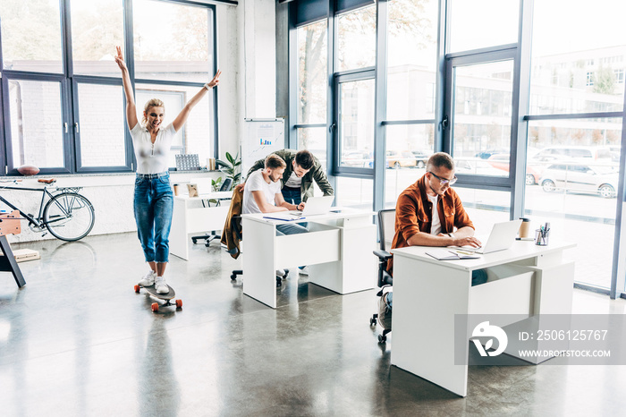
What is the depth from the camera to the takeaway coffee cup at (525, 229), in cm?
352.5
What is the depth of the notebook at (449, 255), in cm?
295.7
